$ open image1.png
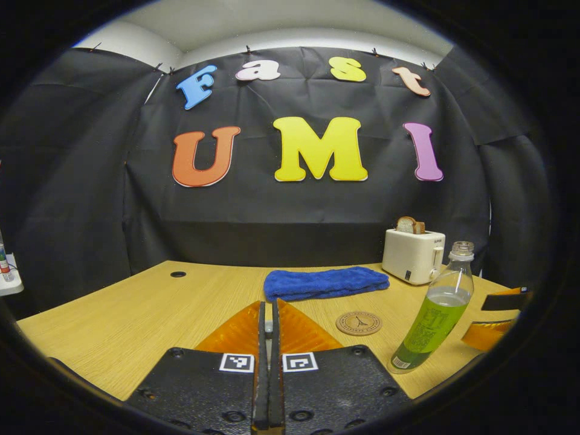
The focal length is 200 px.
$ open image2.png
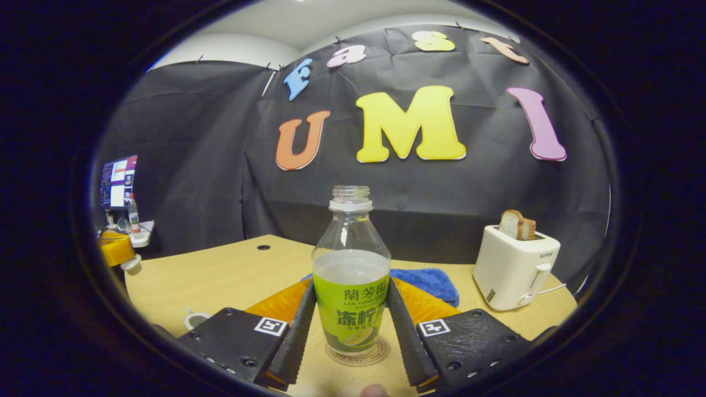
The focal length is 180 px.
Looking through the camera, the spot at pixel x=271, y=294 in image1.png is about 38.3 cm away.
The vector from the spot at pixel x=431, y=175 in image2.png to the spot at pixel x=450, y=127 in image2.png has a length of 19.3 cm.
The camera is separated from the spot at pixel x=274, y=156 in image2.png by 89.4 cm.
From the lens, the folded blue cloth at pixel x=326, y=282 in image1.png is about 42.4 cm away.
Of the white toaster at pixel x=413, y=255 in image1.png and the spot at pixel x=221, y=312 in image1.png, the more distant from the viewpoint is the white toaster at pixel x=413, y=255 in image1.png.
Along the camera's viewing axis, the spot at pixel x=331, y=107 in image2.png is 70.3 cm out.
